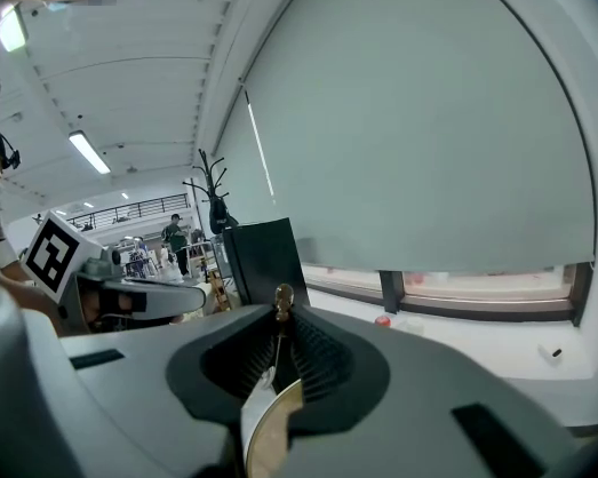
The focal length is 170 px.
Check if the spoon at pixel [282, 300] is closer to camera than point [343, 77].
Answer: yep
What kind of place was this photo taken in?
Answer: It is a large indoor room with a white ceiling and bright strip lights.
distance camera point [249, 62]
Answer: 1163 mm
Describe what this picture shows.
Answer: A wide-angle view over a grey gripper with a slender metal object between its dark jaws, with a large pale window blind, a coat stand and a person standing in the background.
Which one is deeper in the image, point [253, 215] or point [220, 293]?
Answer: point [220, 293]
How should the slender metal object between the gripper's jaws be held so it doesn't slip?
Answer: Firmly, by its narrow stem
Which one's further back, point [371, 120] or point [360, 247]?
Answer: point [360, 247]
